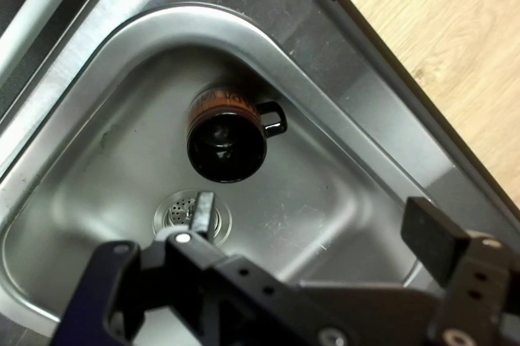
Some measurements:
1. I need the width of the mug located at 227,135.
Approximately 9.3 centimeters.
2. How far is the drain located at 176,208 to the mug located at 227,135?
Best guess: 16.3 centimeters.
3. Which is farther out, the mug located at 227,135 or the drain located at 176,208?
That's the drain.
